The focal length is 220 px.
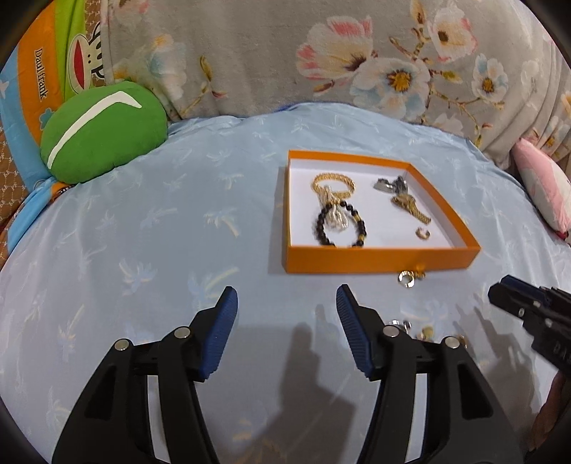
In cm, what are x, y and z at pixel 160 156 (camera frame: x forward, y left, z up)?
(36.8, 24.9, 15.0)

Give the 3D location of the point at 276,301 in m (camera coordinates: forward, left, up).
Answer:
(0.160, 0.007, -0.053)

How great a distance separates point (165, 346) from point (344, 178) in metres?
0.30

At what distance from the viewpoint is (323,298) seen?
16.3 cm

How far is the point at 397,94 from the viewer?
42.7 centimetres

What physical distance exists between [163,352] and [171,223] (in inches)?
7.59

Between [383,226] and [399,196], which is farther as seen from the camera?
[399,196]

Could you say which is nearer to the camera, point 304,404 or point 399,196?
point 304,404

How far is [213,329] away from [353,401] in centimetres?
10.0

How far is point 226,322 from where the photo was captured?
0.308 ft

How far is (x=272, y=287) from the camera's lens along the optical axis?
0.17 m

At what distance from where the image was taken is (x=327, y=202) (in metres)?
0.24

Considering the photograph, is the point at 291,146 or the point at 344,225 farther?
the point at 291,146

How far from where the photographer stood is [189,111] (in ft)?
1.57

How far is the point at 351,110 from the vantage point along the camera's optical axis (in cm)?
45.9

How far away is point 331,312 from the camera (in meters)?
0.15

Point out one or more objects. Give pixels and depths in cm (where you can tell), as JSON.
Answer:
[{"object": "floral fabric", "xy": [321, 53], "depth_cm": 37.3}, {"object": "pink pillow", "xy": [542, 189]}, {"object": "orange tray", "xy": [378, 258], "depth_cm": 16.8}, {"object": "black bead bracelet", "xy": [341, 223]}, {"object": "gold bangle", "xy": [334, 183]}, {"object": "green cushion", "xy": [104, 132]}]

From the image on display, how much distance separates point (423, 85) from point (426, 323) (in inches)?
22.32
